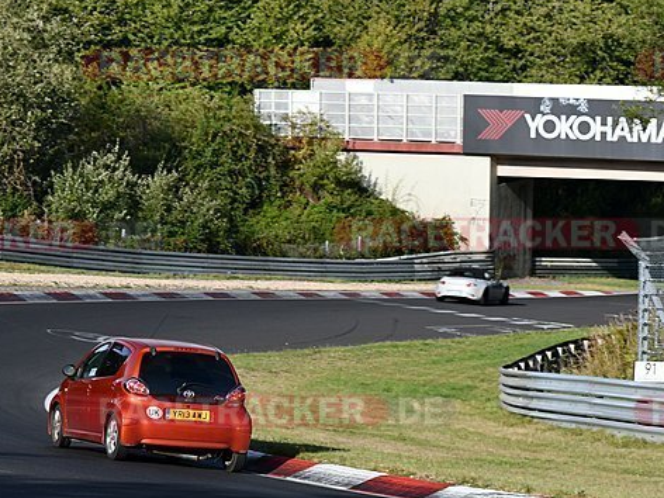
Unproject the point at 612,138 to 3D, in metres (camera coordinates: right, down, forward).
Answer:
(9.55, -3.76, 55.31)

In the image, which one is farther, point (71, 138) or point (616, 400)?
point (71, 138)

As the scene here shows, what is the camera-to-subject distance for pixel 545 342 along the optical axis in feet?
116

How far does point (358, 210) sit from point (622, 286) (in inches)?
393

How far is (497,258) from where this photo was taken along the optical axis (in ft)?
194

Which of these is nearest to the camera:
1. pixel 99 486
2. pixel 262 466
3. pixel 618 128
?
pixel 99 486

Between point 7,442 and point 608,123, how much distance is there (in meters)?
39.7

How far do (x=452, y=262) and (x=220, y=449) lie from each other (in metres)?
39.4

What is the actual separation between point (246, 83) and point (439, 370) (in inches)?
2000

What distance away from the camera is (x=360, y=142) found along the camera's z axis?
60.1m

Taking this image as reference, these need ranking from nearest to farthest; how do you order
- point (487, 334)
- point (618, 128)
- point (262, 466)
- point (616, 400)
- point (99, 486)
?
point (99, 486) → point (262, 466) → point (616, 400) → point (487, 334) → point (618, 128)

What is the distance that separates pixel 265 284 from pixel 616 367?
24.1m

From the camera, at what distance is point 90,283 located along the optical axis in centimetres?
4464

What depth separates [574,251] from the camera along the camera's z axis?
66326 mm

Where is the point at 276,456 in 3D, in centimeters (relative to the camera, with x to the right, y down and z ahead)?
(-66, 247, 1908)

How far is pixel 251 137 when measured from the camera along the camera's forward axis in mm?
60139

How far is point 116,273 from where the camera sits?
48.7 metres

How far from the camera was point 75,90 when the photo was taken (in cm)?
5803

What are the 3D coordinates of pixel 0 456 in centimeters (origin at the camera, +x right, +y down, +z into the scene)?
(-349, 219, 1679)

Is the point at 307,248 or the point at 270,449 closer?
the point at 270,449

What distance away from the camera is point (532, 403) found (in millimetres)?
23989

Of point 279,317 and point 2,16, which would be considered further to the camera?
point 2,16

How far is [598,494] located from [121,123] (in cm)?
4584
